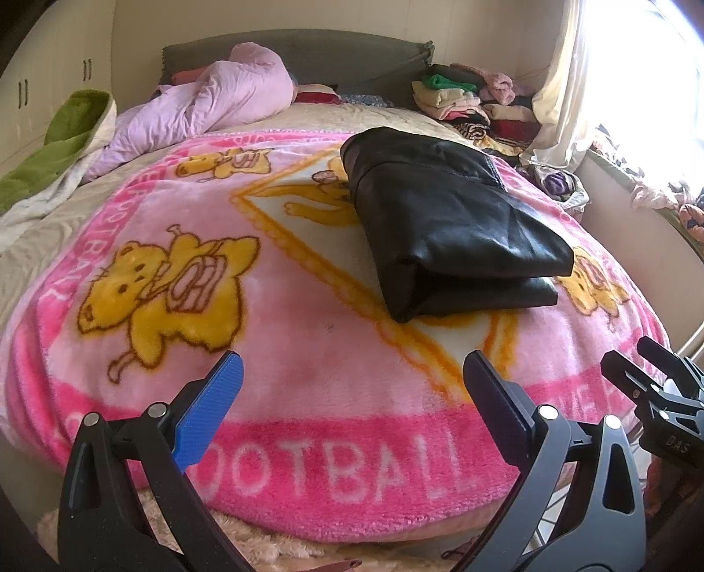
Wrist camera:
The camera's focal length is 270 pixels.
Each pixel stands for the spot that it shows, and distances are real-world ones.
What's the as-the-crow-flies distance from point x=504, y=117 to point x=438, y=132?
80.9 cm
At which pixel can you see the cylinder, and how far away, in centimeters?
no cylinder visible
is there a pink cartoon blanket here
yes
i need the depth for the black leather garment @ x=444, y=220
20.6 cm
Find the lilac duvet and give the pixel.
x=210, y=101
